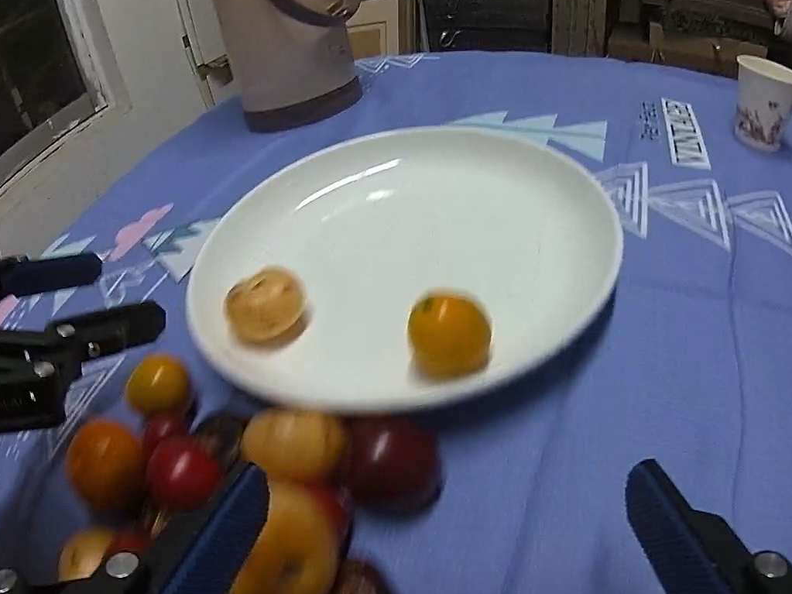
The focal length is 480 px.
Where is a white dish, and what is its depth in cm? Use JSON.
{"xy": [377, 221], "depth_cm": 32.4}
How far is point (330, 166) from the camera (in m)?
0.348
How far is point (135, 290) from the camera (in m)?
0.325
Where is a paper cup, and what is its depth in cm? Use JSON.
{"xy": [769, 88], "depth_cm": 31.9}
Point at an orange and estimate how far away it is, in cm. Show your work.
Pixel: (450, 329)
Edges: (409, 341), (490, 325)
Span in pixels = sqrt((490 - 409)^2 + (341 - 325)^2) = 83 px
Actual span ≈ 3.7 cm
Distance = focal length * actual span / span in pixels = 480 * 3.7 / 83 = 21.4 cm
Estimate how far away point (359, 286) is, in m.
0.280
